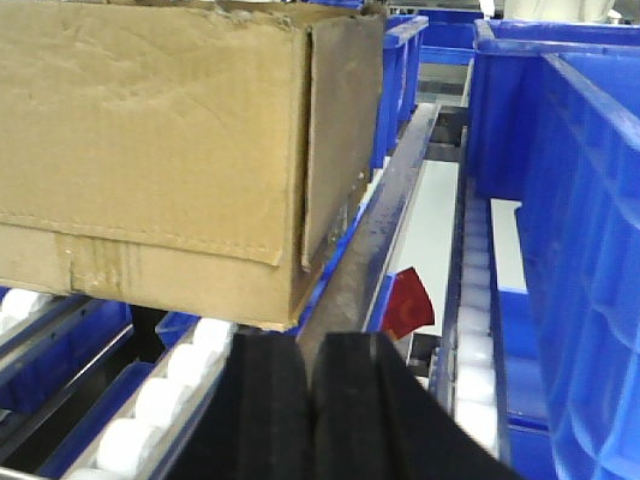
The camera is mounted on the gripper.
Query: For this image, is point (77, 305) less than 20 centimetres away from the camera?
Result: no
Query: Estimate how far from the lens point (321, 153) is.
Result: 36.6 centimetres
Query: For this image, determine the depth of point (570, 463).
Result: 28.7 centimetres
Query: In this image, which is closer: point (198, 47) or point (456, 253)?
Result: point (198, 47)
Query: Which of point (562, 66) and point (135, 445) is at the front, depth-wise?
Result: point (135, 445)
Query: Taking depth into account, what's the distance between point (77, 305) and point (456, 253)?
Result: 31.2 centimetres
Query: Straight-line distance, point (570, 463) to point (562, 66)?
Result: 30.9 centimetres
